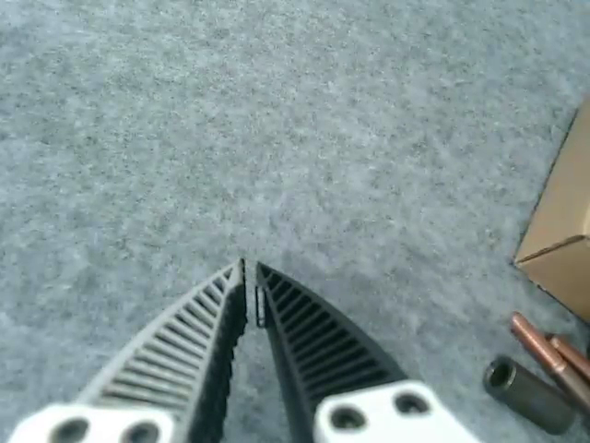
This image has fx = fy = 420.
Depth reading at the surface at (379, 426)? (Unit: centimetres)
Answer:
7.2
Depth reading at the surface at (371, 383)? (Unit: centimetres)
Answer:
8.4
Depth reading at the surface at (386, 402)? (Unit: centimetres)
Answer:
7.6
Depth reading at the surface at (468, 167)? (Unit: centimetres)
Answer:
22.3
